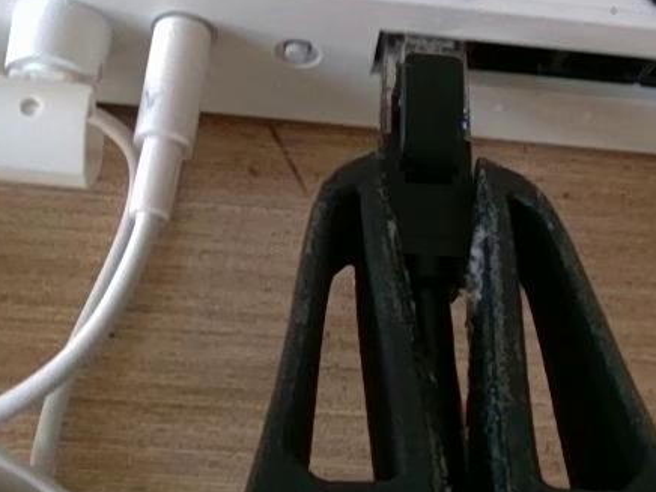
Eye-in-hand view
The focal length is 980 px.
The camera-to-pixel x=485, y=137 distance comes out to 0.163 m.
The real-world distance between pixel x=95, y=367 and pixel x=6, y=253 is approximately 0.024 m.
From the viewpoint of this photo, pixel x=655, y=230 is 0.160 m away.
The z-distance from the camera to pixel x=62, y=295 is 0.149 m.
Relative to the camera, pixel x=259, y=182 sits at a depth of 0.159 m.
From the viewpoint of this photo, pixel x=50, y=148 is 0.129 m away.
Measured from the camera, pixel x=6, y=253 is 0.152 m away.
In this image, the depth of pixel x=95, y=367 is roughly 0.145 m.
